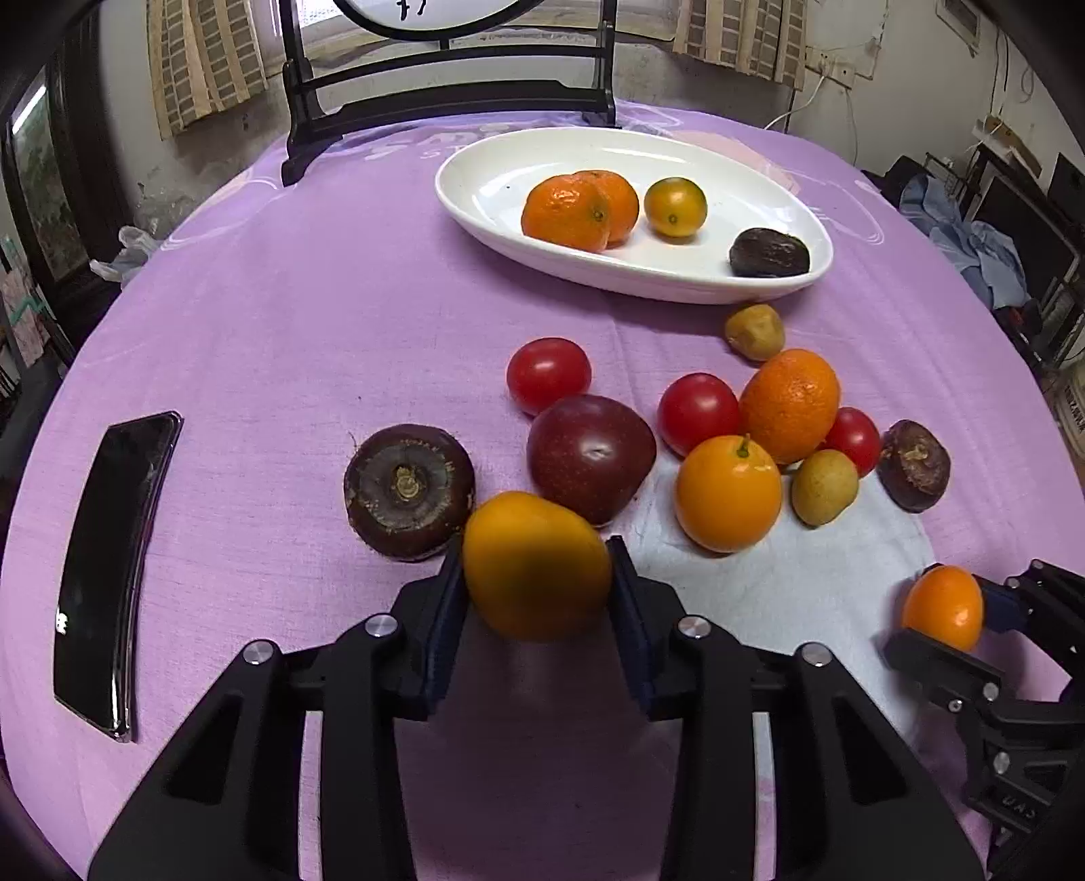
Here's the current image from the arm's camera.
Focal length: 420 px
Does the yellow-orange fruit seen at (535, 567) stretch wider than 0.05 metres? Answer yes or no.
No

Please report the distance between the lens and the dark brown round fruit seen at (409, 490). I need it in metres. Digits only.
0.119

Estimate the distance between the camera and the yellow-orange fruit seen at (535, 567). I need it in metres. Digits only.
0.094

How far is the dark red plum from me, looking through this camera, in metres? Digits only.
0.112

